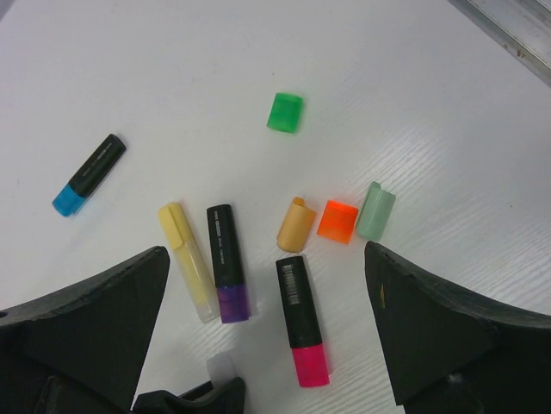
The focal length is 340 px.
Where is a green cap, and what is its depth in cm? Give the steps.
Location: (284, 120)
Opposite edges: (281, 131), (290, 94)
Apparent size = sqrt((290 - 281)^2 + (131 - 94)^2) = 38 px
Physical size ≈ 3.3 cm
Depth = focal length * physical size / apparent size = 340 * 3.3 / 38 = 29.5 cm
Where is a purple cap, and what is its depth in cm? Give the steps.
Location: (232, 297)
Opposite edges: (230, 286), (235, 321)
Apparent size = sqrt((235 - 230)^2 + (321 - 286)^2) = 35 px
Physical size ≈ 3.0 cm
Depth = focal length * physical size / apparent size = 340 * 3.0 / 35 = 29.1 cm
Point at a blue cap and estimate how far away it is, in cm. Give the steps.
Location: (67, 202)
Opposite edges: (58, 194), (77, 210)
Apparent size = sqrt((77 - 58)^2 + (210 - 194)^2) = 25 px
Physical size ≈ 2.6 cm
Depth = focal length * physical size / apparent size = 340 * 2.6 / 25 = 35.4 cm
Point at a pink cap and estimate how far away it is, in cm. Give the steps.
Location: (311, 364)
Opposite edges: (307, 347), (314, 386)
Apparent size = sqrt((314 - 307)^2 + (386 - 347)^2) = 40 px
Physical size ≈ 3.1 cm
Depth = focal length * physical size / apparent size = 340 * 3.1 / 40 = 26.4 cm
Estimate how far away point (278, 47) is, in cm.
31.2
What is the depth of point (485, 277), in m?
0.247
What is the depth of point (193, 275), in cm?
31.2
